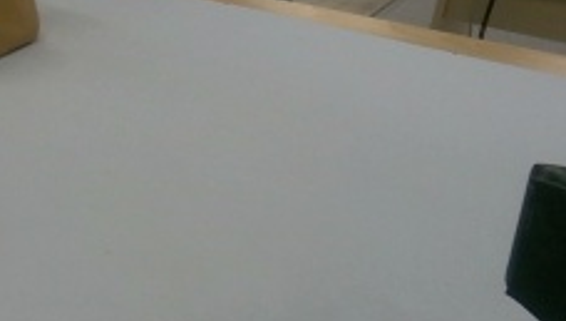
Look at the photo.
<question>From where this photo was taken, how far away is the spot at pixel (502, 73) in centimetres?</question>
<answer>41.0 centimetres</answer>
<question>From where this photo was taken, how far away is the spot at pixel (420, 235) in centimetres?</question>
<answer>25.2 centimetres</answer>
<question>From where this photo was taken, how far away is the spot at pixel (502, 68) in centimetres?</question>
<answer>41.6 centimetres</answer>
